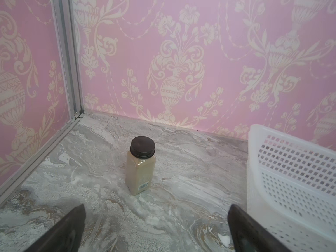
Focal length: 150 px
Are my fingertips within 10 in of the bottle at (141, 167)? Yes.
